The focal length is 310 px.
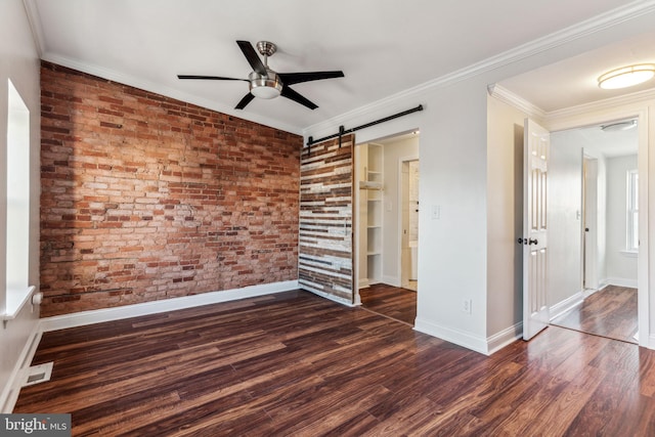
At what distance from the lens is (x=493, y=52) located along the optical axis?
2582 mm

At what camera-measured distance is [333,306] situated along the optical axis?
4.19 m

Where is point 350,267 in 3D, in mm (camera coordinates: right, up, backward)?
(310, -660, -4234)

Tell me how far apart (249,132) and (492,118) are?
3.18m

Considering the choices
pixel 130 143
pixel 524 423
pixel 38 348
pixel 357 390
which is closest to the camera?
pixel 524 423

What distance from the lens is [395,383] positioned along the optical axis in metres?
2.26

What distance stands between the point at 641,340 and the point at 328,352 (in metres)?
2.86

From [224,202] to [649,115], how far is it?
4637 millimetres

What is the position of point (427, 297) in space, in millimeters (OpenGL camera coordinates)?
(1024, -809, -3232)

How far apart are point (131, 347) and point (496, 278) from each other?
133 inches

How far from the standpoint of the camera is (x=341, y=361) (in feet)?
8.52

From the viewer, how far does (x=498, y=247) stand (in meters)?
2.91

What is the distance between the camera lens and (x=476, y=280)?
282 centimetres

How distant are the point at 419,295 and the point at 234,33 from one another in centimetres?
302

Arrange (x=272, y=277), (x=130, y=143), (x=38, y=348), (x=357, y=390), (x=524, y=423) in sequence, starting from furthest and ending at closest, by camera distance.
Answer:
1. (x=272, y=277)
2. (x=130, y=143)
3. (x=38, y=348)
4. (x=357, y=390)
5. (x=524, y=423)

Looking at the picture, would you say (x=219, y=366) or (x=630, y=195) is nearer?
(x=219, y=366)

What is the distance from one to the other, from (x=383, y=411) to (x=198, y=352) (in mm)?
1690

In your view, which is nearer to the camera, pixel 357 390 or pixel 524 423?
pixel 524 423

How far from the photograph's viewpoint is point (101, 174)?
11.6ft

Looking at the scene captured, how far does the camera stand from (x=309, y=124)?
4.88m

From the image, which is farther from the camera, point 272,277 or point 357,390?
point 272,277

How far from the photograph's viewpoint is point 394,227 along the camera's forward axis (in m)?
5.39

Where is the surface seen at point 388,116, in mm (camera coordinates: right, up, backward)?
(713, 1198, -3688)
